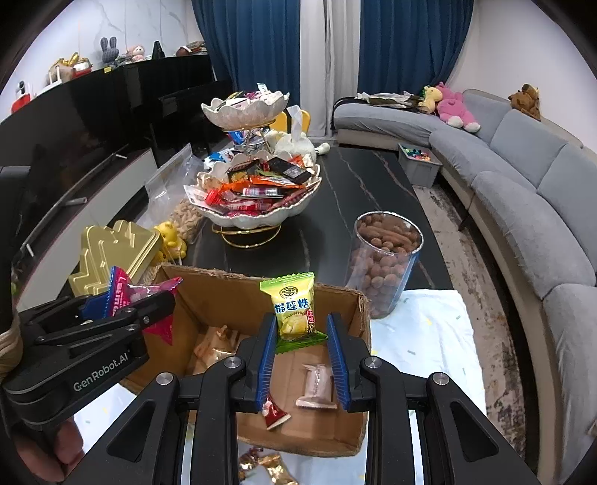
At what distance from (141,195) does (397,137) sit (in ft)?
6.164

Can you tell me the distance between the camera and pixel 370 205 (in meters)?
0.571

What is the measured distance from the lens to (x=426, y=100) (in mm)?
1582

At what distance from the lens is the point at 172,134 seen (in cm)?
139.1

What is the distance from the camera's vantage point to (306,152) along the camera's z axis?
624 millimetres

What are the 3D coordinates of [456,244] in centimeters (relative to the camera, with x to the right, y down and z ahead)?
(82.4, -6.6, 102.5)

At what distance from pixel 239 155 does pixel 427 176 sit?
52.88 inches

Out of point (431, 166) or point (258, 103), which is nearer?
point (258, 103)

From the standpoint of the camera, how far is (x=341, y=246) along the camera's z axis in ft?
1.533

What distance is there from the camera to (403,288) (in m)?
0.310

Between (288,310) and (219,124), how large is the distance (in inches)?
17.51

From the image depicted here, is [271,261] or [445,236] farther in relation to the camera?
[445,236]

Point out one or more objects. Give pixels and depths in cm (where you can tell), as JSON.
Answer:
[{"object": "pink plush toy", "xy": [455, 105], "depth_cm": 137.6}, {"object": "long grey curved fabric sofa", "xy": [522, 194]}]

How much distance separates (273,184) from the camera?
1.298 feet

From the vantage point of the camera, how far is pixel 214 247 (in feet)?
1.558

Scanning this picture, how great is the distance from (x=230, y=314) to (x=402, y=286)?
23.6 cm

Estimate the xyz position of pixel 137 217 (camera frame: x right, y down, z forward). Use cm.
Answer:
(-112.9, -27.0, 127.3)

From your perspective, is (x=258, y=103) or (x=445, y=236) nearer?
(x=258, y=103)
